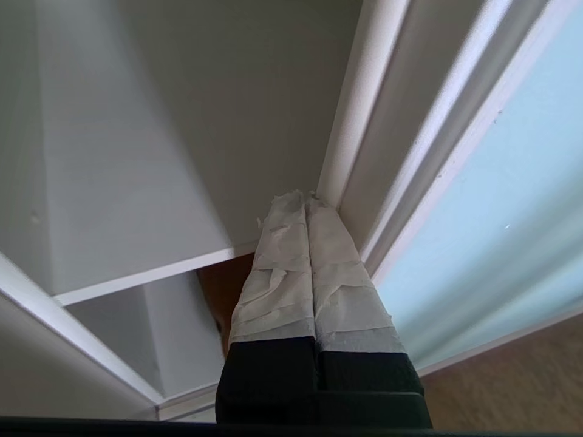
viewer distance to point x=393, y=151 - 14.1 cm
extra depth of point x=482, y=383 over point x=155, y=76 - 40.9 cm
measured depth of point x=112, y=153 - 33.6 cm
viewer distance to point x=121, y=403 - 44.5 cm
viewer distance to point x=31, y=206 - 26.9 cm
